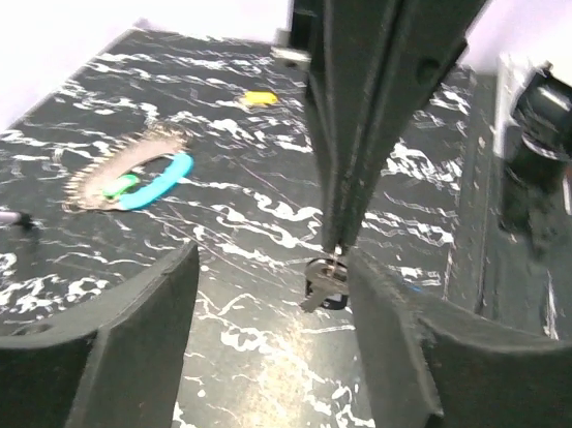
sensor-to-point at <77, 158> distance (cm): 59.7
far object the point at <570, 43> vs the point at <122, 376>: point at <570, 43>
the point at <101, 237> depth estimate (cm): 49.9
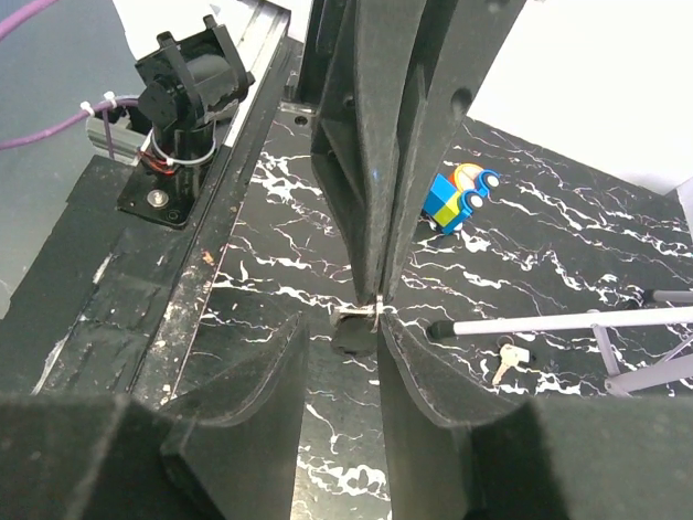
sensor-to-point at <59, 349> distance (cm): 35.9
far object the point at <550, 356> vs the point at <363, 155>: point at <550, 356>
the point at <447, 341> depth estimate (cm): 47.9
